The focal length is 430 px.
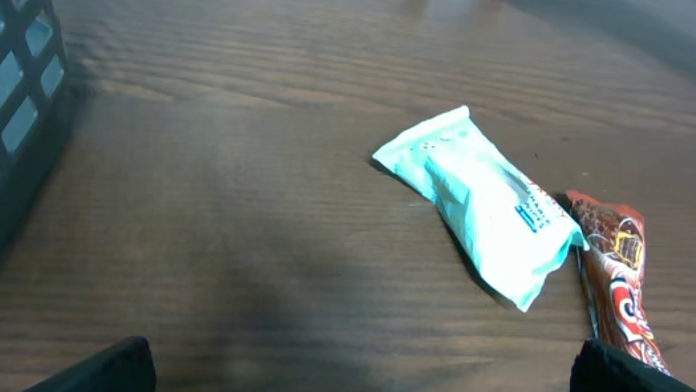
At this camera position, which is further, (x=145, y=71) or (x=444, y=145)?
(x=145, y=71)

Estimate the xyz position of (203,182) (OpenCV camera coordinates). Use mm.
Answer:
(-81, -7, 247)

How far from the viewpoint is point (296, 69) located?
322mm

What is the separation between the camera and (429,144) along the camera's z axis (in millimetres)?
259

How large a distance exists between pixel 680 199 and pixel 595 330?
157 mm

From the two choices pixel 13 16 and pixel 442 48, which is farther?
pixel 442 48

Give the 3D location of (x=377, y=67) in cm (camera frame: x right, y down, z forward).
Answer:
(2.4, -10.1, 34.3)

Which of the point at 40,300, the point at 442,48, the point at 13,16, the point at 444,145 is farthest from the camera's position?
the point at 442,48

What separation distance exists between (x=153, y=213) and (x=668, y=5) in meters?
0.642

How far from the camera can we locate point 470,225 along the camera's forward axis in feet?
0.759

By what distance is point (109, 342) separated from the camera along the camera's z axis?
187mm

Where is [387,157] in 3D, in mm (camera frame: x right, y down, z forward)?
(25, -24, 268)

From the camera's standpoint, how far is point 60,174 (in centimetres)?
23.3

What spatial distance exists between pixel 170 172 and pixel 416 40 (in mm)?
239

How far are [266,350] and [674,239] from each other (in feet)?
0.921

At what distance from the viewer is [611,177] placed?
315mm

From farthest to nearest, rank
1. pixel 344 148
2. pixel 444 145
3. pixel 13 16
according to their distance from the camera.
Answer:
pixel 344 148 > pixel 444 145 > pixel 13 16

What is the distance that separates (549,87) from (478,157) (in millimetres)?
167

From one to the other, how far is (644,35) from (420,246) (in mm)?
422

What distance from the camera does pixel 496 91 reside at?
35.3 centimetres

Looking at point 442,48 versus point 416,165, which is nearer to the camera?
point 416,165

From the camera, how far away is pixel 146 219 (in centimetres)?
22.6

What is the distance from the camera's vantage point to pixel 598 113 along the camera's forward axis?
1.188 ft
